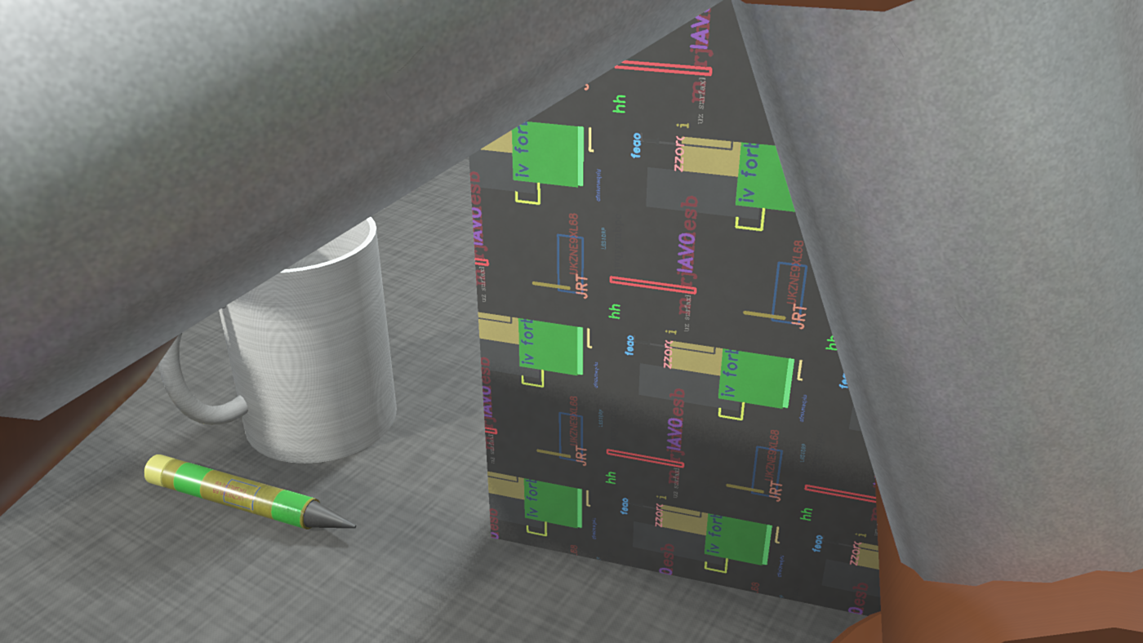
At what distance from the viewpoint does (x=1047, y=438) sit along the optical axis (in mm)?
229

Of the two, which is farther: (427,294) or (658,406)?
(427,294)

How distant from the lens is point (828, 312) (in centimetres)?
26.1

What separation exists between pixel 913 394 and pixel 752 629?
0.221 metres

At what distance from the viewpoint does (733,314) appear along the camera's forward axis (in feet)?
1.240

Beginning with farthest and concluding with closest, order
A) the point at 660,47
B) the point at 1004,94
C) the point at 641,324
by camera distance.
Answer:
the point at 641,324
the point at 660,47
the point at 1004,94

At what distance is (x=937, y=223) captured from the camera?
210 mm

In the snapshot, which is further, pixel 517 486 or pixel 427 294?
pixel 427 294

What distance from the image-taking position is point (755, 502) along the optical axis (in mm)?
419

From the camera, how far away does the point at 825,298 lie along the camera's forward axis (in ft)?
0.845

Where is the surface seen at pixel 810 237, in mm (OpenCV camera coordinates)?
(60, -21, 247)

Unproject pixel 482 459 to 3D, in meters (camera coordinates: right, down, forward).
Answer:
(-0.048, 0.074, 0.528)

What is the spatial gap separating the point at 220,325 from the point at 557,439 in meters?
0.317

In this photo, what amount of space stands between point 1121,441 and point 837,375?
0.151m

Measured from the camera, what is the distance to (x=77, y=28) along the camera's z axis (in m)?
0.113

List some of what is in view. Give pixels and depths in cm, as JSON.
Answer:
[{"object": "mug", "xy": [306, 356], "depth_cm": 49.4}]

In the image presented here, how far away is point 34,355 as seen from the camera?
0.126 meters

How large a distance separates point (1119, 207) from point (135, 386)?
0.203 metres
